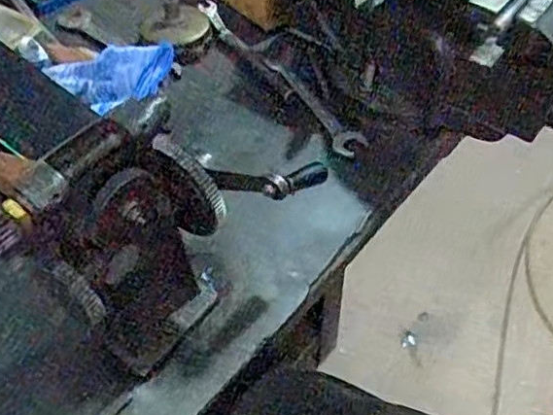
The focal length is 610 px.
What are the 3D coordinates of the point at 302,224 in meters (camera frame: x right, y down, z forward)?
(0.023, 0.015, 0.525)

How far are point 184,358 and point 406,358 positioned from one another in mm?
723

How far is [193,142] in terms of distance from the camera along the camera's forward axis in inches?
23.33

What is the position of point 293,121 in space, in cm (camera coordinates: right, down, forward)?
(1.8, -8.6, 61.2)

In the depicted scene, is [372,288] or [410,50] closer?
[410,50]

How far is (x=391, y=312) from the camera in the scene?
113.7cm

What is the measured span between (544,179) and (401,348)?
24.23 inches

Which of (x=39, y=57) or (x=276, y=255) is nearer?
(x=276, y=255)

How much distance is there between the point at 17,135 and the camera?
56.5 centimetres

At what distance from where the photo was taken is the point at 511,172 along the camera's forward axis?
4.586 ft

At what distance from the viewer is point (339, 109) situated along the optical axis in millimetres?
619

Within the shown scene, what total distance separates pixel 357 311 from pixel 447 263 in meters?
0.24

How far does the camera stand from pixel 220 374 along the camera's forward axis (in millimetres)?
438

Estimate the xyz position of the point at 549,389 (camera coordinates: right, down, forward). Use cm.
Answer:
(48.0, 32.0, 104.0)

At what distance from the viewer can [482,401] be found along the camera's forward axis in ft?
3.33

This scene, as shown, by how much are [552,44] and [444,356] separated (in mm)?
739

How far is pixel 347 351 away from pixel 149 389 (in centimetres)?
68.6

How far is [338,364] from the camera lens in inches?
41.04

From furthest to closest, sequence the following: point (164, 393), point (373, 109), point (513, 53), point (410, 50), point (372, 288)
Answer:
point (372, 288)
point (373, 109)
point (410, 50)
point (513, 53)
point (164, 393)

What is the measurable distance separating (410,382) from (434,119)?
593 mm

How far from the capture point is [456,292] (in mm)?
1168

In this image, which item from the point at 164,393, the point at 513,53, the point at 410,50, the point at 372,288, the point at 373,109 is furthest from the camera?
the point at 372,288

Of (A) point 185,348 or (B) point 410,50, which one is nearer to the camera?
(A) point 185,348
